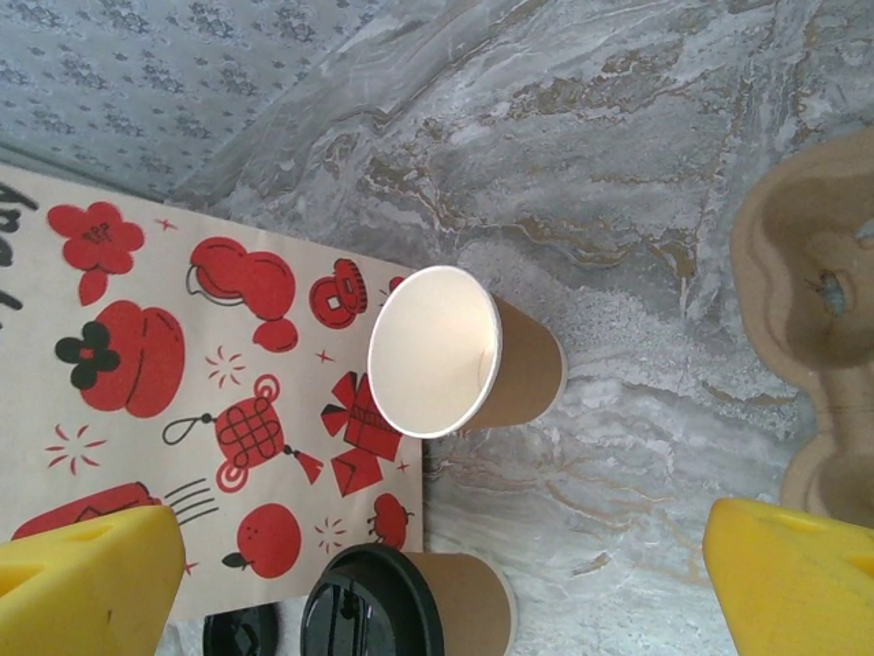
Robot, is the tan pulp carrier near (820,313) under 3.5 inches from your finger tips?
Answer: No
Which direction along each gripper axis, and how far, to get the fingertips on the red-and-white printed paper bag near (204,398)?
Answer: 4.9 inches left, 3.1 inches down, 6.6 inches forward
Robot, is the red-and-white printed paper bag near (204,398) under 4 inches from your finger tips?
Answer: No
